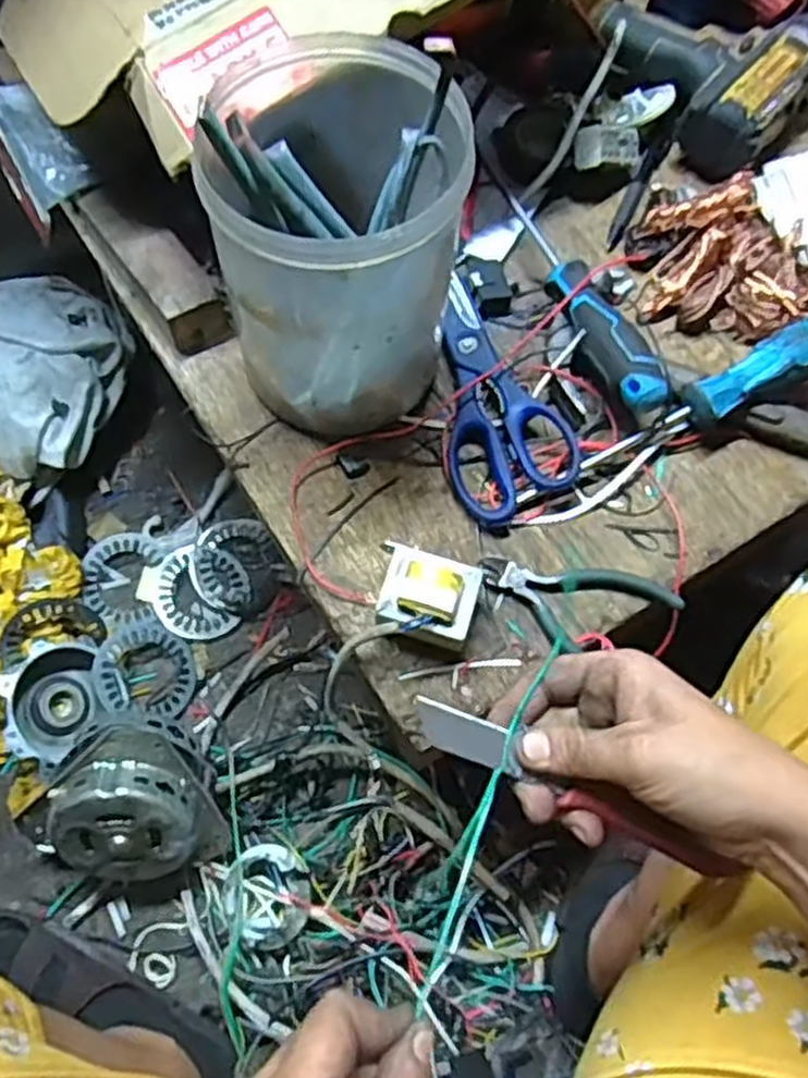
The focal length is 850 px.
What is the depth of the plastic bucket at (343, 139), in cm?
47.9
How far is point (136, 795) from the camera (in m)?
0.65
